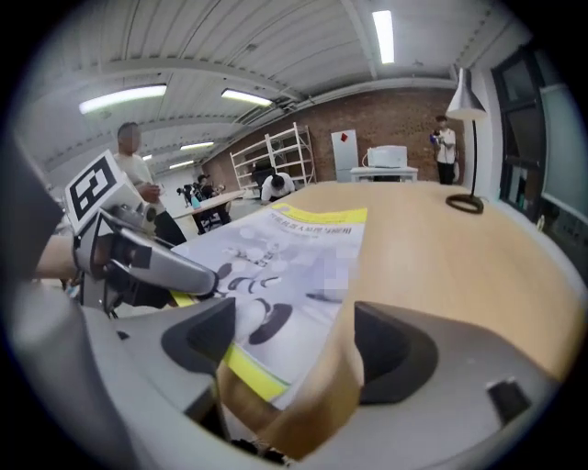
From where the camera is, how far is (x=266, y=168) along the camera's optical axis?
8.880ft

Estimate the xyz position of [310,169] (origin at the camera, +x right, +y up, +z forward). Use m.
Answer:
(0.524, 1.915, 3.846)

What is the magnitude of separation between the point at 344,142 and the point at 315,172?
4.619 ft

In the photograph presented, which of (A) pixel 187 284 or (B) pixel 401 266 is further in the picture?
(B) pixel 401 266

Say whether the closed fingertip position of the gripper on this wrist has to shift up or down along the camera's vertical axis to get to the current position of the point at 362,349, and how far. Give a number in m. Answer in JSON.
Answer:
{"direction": "down", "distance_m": 0.025}

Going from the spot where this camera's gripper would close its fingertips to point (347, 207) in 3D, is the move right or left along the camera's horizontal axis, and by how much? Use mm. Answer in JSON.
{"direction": "right", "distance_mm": 194}

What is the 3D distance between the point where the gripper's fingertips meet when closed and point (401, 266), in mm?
185

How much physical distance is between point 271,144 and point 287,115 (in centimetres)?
104.6

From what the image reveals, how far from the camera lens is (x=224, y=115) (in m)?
2.940

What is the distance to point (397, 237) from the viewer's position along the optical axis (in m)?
0.239

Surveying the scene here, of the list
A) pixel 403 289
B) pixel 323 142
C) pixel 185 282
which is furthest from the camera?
pixel 323 142

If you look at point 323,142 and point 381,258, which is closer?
point 381,258

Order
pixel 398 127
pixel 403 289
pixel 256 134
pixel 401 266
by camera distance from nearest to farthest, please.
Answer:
pixel 403 289
pixel 401 266
pixel 398 127
pixel 256 134

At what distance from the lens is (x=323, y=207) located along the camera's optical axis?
47.7cm

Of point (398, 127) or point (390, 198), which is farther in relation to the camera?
point (398, 127)

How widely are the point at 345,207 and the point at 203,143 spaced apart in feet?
18.214

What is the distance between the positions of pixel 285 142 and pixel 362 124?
2280 mm

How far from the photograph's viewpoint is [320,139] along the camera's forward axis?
330.5 cm

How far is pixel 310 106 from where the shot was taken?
9.613ft

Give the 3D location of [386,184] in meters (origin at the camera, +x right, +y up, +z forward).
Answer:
(0.512, 0.267, 0.644)

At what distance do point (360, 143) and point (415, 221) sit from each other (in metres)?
3.615

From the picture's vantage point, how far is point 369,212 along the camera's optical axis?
0.367m

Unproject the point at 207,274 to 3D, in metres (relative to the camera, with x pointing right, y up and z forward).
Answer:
(-0.084, -0.041, 0.120)

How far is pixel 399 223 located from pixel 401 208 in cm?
11.2

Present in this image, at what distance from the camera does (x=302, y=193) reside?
2.568 ft

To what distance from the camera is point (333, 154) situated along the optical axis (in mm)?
3335

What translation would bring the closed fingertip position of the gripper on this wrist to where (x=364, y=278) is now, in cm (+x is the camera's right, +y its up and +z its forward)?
(10.7, -0.9, 6.8)
